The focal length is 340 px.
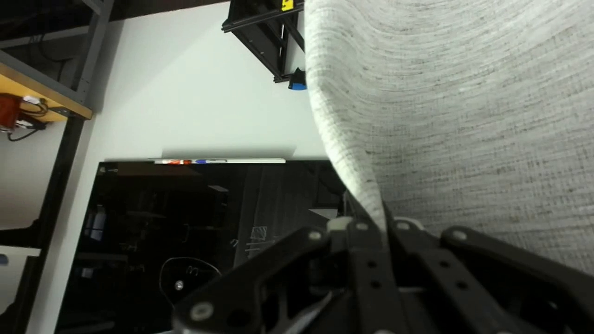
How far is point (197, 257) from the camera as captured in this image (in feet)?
4.319

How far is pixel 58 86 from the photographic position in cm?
166.3

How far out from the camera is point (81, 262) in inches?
59.79

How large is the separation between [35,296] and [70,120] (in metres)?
0.874

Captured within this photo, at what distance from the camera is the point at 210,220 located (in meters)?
1.342

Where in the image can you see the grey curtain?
[464,115]

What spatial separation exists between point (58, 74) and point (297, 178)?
5.190ft

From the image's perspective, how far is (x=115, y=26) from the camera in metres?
1.997

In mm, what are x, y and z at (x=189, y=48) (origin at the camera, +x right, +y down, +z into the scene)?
(-542, -600, 1706)

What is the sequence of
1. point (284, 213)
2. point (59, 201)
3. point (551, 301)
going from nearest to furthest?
point (551, 301) < point (284, 213) < point (59, 201)

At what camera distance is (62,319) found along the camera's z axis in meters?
1.457

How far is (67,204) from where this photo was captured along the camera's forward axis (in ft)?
5.529

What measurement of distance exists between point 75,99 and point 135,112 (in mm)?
324

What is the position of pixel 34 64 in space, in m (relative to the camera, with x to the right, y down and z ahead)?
(-1.550, -0.610, 2.008)

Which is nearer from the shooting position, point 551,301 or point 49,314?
point 551,301

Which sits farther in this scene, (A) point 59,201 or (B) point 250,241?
(A) point 59,201

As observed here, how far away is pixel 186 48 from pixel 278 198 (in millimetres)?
973

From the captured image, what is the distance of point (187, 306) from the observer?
8.9 cm
